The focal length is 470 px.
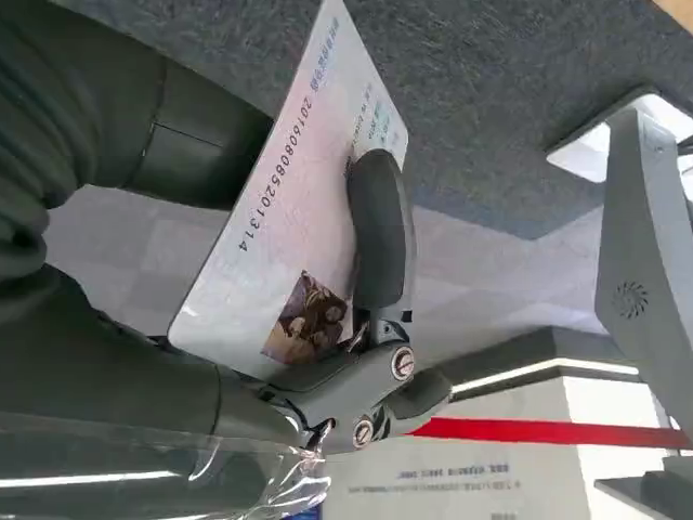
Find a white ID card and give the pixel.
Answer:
(286, 238)

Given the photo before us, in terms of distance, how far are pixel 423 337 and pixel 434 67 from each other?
2494mm

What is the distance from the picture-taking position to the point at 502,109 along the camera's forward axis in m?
1.265

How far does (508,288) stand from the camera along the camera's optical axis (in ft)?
8.255

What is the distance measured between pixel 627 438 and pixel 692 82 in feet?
3.075

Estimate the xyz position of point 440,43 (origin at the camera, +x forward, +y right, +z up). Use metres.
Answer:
(1.066, 0.216, 0.497)

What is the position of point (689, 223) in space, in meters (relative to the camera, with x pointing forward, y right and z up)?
(1.220, 0.935, 0.099)

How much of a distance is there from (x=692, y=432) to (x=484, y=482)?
2.817 m

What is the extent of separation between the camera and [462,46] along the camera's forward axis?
1071 millimetres

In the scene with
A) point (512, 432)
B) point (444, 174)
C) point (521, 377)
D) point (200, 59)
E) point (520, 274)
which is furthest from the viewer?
point (521, 377)

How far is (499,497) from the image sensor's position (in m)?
3.270

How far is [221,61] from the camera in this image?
1.118 metres

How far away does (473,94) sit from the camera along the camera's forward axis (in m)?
1.214

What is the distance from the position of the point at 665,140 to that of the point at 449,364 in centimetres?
305.3

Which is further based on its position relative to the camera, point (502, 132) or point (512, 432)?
point (502, 132)

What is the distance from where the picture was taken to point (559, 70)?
113.9cm

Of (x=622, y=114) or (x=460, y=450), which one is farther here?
(x=460, y=450)

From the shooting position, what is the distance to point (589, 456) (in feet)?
9.439
